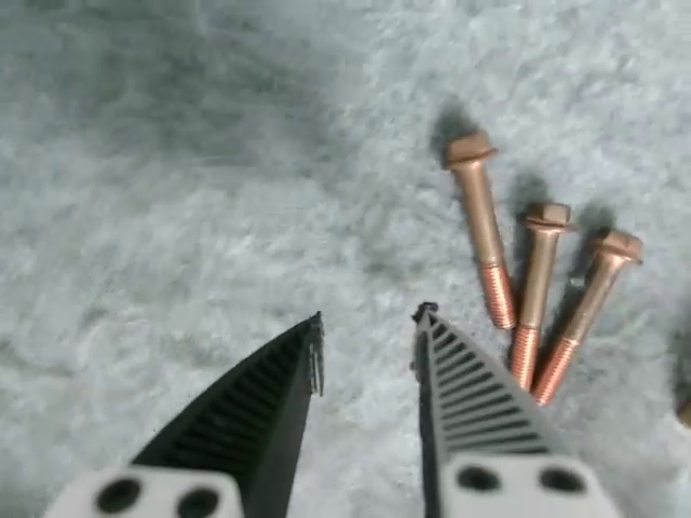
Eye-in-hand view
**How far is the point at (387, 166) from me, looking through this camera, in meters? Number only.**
0.176

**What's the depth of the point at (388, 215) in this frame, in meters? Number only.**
0.178

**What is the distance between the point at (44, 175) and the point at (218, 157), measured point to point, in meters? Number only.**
0.053

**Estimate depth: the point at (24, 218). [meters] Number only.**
0.153

